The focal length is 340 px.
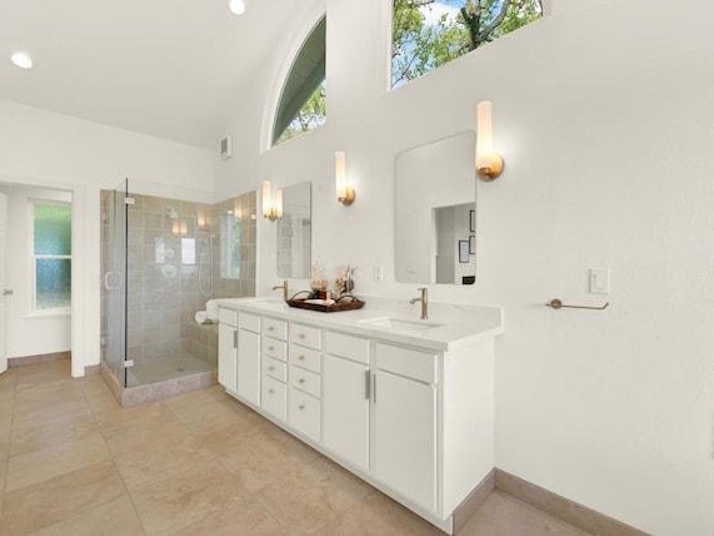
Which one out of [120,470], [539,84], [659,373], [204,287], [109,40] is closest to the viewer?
[659,373]

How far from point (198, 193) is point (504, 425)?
3828 mm

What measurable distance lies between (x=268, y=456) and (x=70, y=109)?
13.1ft

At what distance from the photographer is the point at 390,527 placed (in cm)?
157

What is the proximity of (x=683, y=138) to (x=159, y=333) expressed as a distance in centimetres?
440

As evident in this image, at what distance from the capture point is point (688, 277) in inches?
50.5

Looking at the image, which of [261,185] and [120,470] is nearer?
[120,470]

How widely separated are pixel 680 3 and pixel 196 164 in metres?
4.74

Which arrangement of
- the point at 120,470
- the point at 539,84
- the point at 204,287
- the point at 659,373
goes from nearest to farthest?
the point at 659,373, the point at 539,84, the point at 120,470, the point at 204,287

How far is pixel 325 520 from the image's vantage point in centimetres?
163

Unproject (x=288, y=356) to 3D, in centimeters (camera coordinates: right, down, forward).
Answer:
(-46, 60, 230)

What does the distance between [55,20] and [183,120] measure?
140cm

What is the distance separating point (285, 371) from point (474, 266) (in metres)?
1.42

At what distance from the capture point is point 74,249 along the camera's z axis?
3726 mm

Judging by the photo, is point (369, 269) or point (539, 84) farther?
point (369, 269)

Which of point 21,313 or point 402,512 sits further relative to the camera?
point 21,313

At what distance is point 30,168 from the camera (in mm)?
3504

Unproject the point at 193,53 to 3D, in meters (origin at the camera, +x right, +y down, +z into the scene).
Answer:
(-1.55, -2.04, 3.24)

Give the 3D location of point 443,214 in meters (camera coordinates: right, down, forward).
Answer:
(0.54, -0.33, 2.07)

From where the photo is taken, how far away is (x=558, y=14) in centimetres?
159

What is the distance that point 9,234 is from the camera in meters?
4.05

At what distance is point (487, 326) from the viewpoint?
1.78 metres

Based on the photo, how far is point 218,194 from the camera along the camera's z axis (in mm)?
4157
